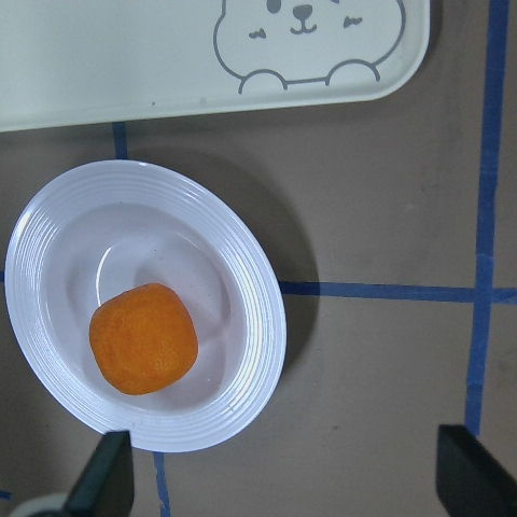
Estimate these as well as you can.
If someone assumed the orange @ (142,338) was exactly as large as the white round plate @ (114,226), would they overestimate or underestimate the size of the orange @ (142,338)? Return JSON.
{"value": "overestimate"}

If a camera held a short fixed distance away must tile images to capture a whole object, which of the orange @ (142,338) or the white round plate @ (114,226) would need more tiles? Return JSON.
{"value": "the white round plate"}

